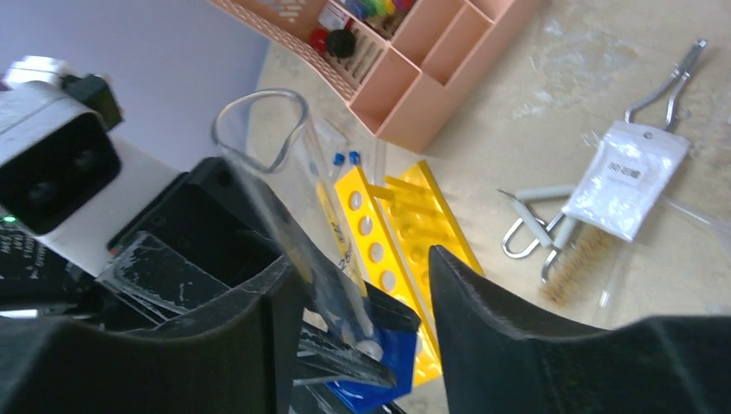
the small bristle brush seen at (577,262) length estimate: 0.080 m.
